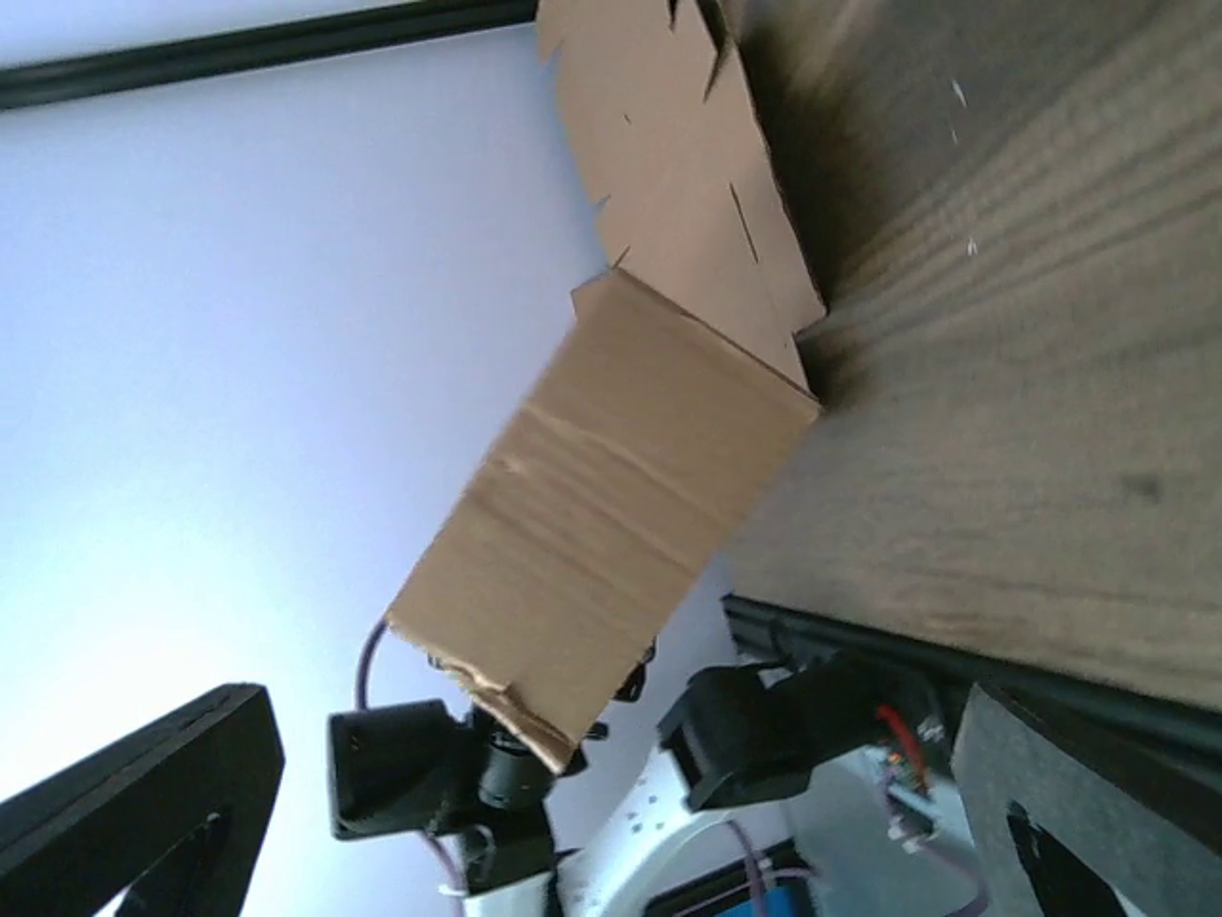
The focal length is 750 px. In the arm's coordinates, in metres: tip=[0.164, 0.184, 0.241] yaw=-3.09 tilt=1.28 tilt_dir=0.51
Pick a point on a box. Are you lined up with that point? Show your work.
Box: at (669, 409)
Spot straight below the gripper: right of the image
Offset right in the image ≈ -0.065 m
Offset up in the image ≈ -0.016 m
Image right, in the arm's axes = (cos(yaw), sin(yaw)) = (cos(-3.09), sin(-3.09)) = (-0.999, -0.052)
Image up, in the arm's axes = (-sin(yaw), cos(yaw)) = (0.052, -0.999)
Move = offset right · image right + offset up · image up = -0.065 · (-0.999, -0.052) + (-0.016) · (0.052, -0.999) = (0.064, 0.019) m
New position = tip + move = (0.164, 0.184) + (0.064, 0.019) = (0.228, 0.203) m
Distance to move = √(0.064² + 0.019²) = 0.067 m
Lined up (within 0.02 m)? 0.067 ≥ 0.02, so no
